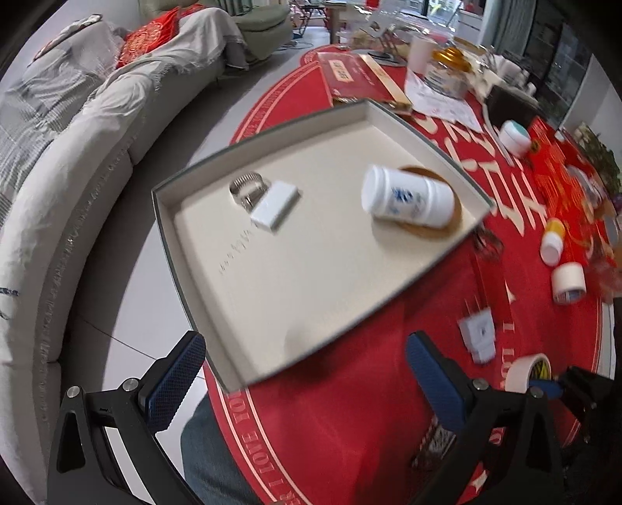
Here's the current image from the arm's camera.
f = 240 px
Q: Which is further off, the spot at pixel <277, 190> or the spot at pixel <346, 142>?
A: The spot at pixel <346, 142>.
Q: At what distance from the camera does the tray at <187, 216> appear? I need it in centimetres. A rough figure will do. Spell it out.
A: Twenty-two centimetres.
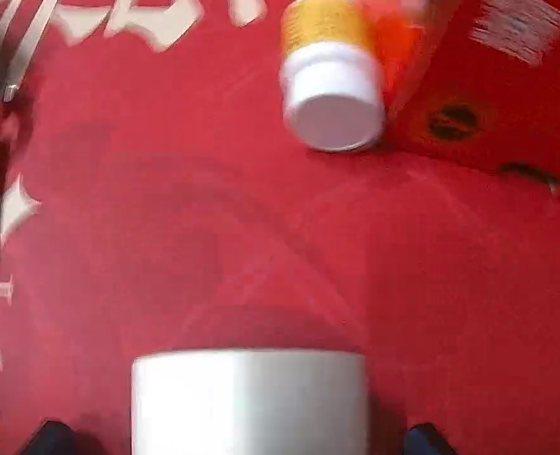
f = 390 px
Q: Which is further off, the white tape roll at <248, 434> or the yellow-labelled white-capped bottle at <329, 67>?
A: The yellow-labelled white-capped bottle.
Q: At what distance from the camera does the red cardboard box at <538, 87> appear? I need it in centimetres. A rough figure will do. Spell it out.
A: Ten centimetres.
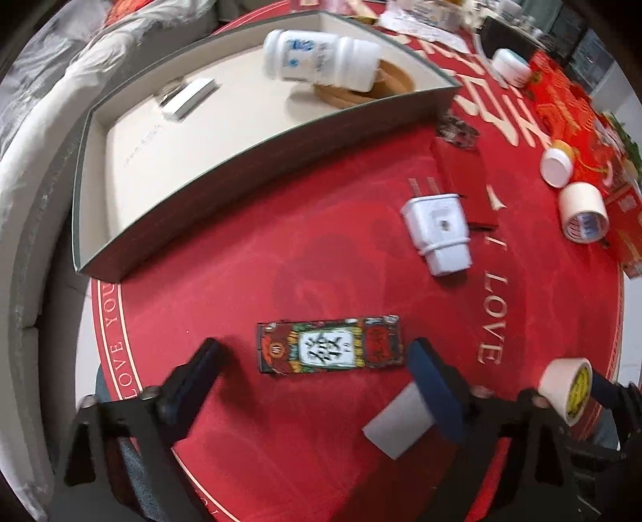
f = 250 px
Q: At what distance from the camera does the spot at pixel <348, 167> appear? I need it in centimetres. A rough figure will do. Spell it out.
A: Fourteen centimetres.
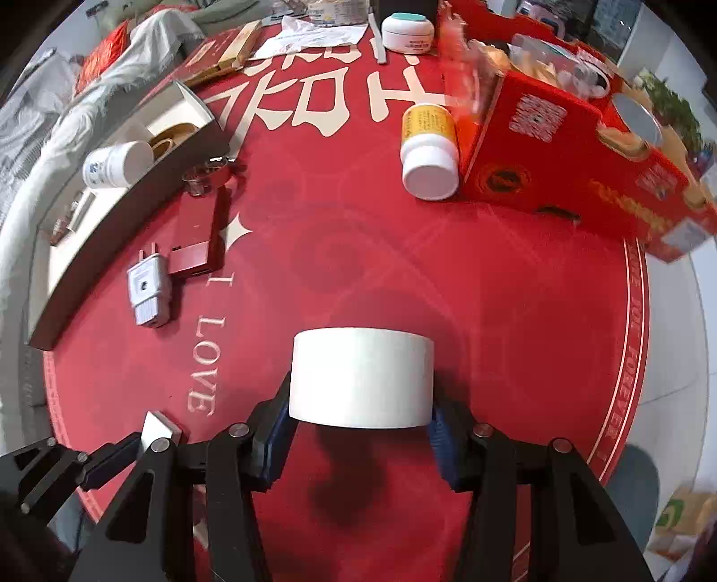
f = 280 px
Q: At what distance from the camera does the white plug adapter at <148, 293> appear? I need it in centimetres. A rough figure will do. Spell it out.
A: Thirteen centimetres.
